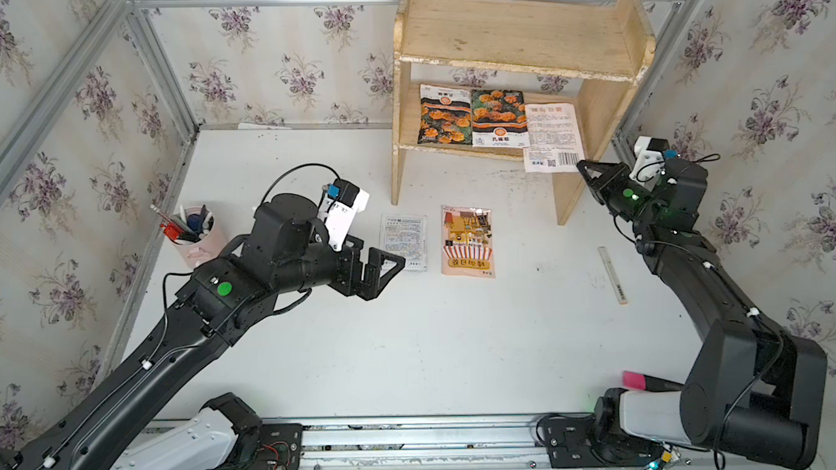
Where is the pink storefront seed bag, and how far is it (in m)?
(466, 234), 1.011 m
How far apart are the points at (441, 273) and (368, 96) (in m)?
0.509
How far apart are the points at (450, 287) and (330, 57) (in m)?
0.613
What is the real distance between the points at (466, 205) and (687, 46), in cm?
61.2
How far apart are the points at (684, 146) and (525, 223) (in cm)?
40.8
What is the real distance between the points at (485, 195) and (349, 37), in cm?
50.1
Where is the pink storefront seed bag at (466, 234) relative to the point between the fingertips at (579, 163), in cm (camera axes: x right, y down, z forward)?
-18.8, 15.6, 15.7
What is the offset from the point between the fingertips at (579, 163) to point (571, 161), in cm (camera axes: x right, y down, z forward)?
-1.2, -0.5, 1.1
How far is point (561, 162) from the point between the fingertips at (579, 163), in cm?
3.2
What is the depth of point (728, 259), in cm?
91.1
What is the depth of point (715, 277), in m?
0.541
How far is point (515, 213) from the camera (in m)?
1.061
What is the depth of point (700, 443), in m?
0.438
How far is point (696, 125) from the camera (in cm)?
100.5
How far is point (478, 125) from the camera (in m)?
0.939
